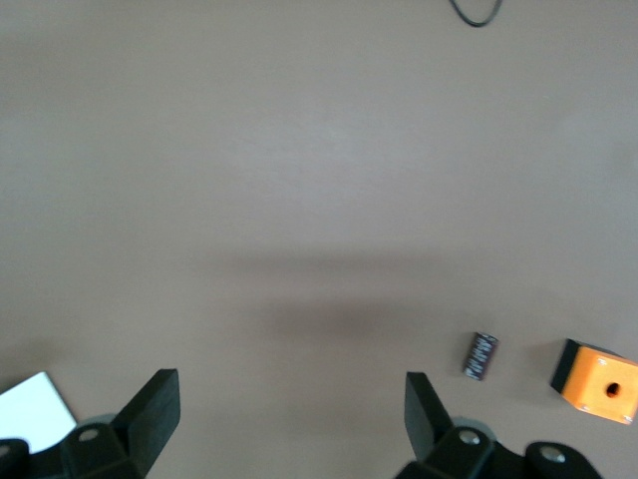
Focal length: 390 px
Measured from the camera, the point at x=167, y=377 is 0.140 m away.
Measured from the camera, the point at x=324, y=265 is 0.546 m away.
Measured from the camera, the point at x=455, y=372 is 0.561 m away.
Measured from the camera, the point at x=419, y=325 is 0.554 m away.
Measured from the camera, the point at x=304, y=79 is 0.517 m away.
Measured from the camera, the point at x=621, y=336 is 0.550 m away.
